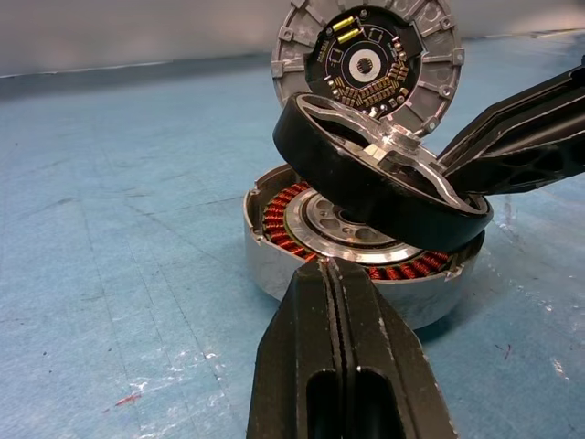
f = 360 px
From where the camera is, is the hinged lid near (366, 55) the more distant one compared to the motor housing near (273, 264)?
Yep
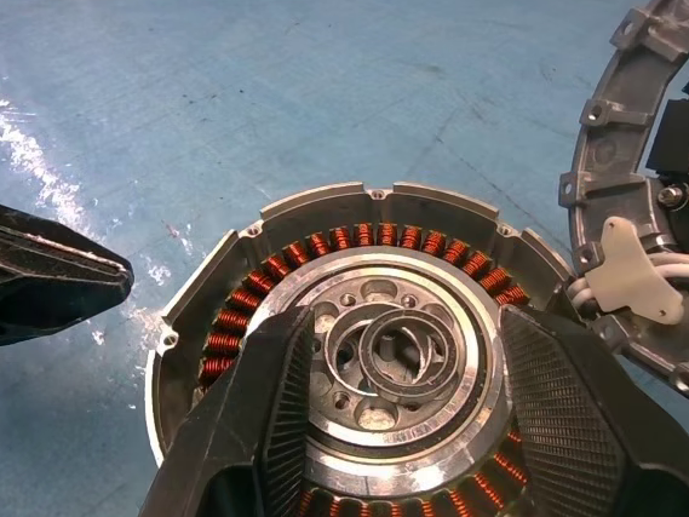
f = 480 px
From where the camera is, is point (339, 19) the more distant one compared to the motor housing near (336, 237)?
Yep
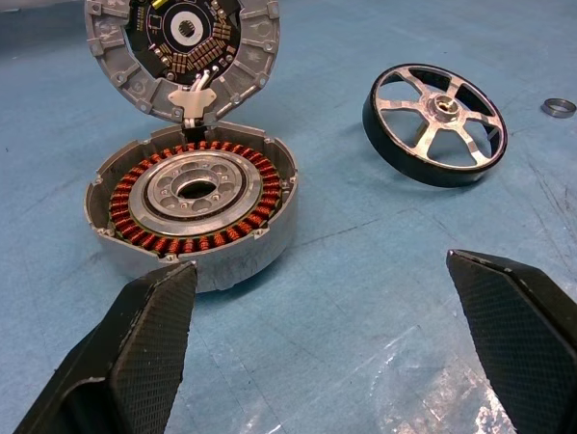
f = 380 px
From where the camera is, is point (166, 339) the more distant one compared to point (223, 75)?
Nope
